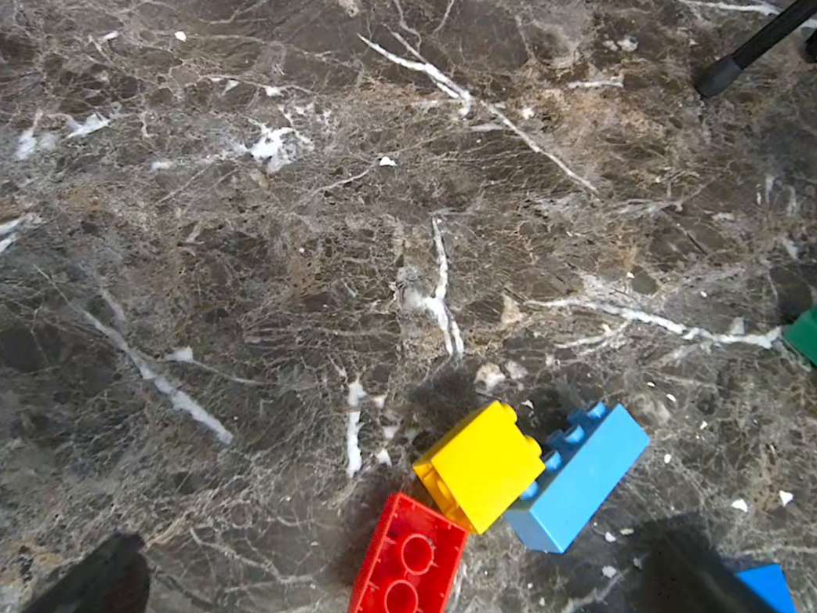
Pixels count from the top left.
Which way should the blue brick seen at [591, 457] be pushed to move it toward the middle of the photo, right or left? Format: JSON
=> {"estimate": "left"}
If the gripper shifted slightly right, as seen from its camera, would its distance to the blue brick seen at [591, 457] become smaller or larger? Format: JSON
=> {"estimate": "smaller"}
